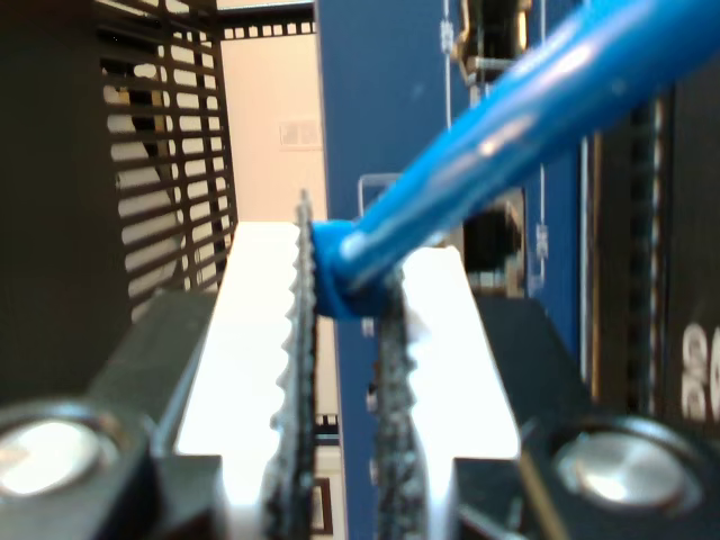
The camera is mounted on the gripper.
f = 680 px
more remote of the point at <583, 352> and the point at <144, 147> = the point at <144, 147>
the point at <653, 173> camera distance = 10.8 cm
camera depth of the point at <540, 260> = 11.8 cm
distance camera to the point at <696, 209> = 10.7 cm
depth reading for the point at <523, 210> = 11.7 cm
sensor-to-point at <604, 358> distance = 11.1 cm
